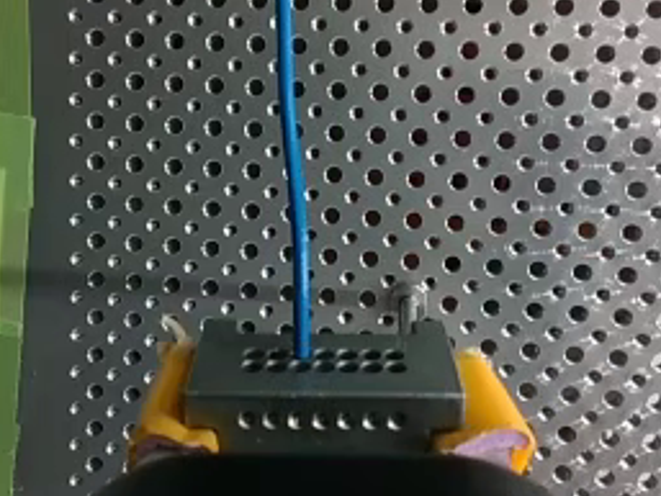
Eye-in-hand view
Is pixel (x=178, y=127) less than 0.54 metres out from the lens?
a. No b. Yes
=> b
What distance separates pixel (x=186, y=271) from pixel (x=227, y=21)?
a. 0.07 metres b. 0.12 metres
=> b
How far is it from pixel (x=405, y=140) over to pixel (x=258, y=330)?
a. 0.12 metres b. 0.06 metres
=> a
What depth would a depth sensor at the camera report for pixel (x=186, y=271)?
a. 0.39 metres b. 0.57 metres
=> a
